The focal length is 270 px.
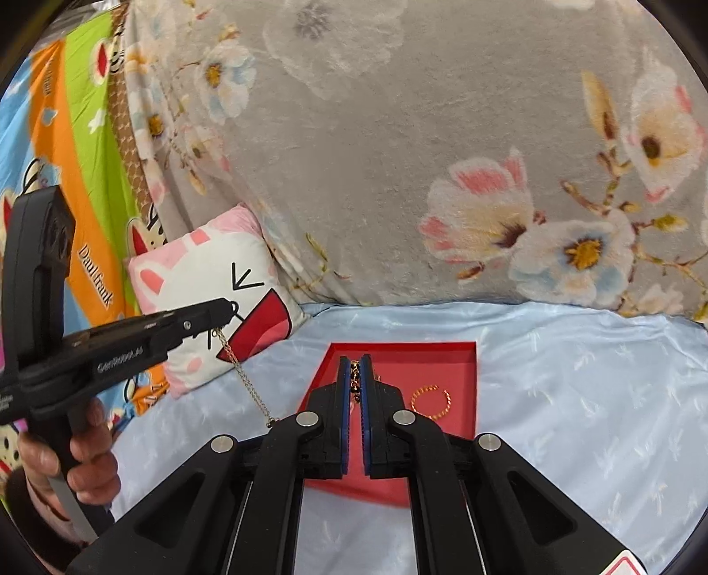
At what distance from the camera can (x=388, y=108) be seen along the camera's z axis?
0.285 meters

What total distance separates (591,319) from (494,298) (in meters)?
0.190

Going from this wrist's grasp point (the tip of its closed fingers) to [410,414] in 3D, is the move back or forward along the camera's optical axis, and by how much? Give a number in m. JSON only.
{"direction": "back", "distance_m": 0.050}

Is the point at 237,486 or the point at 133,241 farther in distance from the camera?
the point at 133,241

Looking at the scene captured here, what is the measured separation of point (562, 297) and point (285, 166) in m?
0.528

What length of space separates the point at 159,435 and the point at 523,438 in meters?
0.660

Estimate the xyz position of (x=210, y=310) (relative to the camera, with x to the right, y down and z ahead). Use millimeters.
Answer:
(-95, 9, 160)

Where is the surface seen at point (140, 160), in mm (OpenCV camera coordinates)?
(-526, -335, 448)

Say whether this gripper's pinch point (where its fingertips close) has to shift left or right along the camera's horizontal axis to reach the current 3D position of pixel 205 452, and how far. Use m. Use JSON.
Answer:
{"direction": "left", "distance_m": 0.044}

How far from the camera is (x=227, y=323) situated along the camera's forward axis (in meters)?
0.174

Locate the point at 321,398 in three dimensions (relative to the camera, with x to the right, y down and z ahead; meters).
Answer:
(-0.012, 0.036, 0.093)

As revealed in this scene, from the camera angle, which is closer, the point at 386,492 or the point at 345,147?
the point at 386,492

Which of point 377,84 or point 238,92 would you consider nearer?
point 377,84

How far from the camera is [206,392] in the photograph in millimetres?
508

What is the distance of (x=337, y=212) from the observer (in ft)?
1.492

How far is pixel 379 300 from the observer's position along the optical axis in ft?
1.884

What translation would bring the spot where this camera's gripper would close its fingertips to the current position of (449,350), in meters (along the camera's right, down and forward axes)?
(0.142, 0.045, 0.269)

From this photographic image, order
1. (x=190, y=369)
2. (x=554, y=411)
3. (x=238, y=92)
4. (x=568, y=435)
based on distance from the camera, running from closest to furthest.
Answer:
(x=568, y=435)
(x=554, y=411)
(x=238, y=92)
(x=190, y=369)

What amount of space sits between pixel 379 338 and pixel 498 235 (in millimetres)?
274

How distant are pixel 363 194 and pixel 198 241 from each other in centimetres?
38.9

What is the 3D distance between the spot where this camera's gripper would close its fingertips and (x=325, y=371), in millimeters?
326

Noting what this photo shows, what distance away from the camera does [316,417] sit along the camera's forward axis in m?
0.079

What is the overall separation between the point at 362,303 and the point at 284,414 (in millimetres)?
290

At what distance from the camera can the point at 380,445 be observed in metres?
0.071

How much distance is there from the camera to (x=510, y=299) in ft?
1.407

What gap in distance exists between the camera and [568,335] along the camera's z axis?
0.335 metres

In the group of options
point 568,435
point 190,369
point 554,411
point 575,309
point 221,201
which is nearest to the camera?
point 568,435
